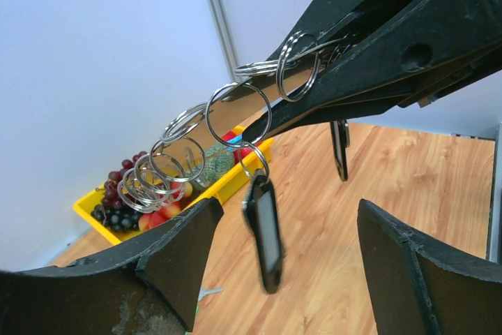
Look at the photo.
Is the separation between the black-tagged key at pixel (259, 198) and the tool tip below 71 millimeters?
yes
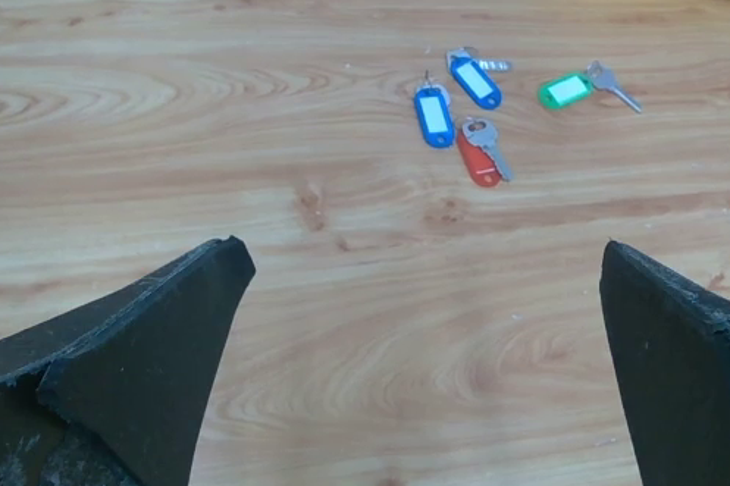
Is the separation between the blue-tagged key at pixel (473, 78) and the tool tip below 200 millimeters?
no
